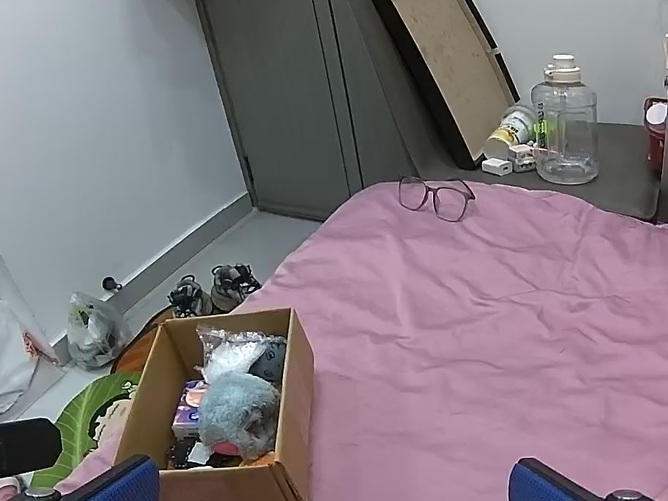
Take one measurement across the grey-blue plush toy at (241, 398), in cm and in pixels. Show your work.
Actual size ≈ 6.8 cm
Edge pixels: (233, 444), (246, 373)
Size in the image = √((246 − 233)² + (444 − 373)²) = 72 px
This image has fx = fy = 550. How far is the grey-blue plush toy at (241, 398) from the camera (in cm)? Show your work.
Depth = focal length × actual size ÷ size in the image = 550 × 6.8 ÷ 72 = 51.9 cm
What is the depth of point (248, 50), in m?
1.595
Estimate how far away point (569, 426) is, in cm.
48.8
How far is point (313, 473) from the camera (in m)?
0.526
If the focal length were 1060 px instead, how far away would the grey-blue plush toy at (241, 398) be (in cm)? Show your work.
Depth = focal length × actual size ÷ size in the image = 1060 × 6.8 ÷ 72 = 100.1 cm
